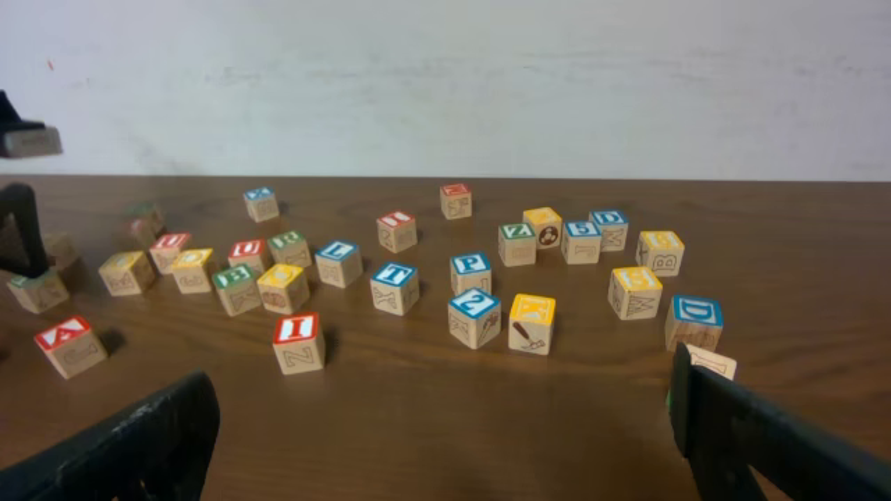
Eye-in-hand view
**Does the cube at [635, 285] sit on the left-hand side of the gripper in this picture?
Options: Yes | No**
No

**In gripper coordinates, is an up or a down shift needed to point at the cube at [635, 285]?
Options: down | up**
down

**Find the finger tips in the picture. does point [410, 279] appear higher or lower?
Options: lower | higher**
higher

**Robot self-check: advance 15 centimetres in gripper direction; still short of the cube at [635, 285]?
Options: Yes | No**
Yes

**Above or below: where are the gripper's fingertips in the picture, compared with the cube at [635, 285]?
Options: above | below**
below

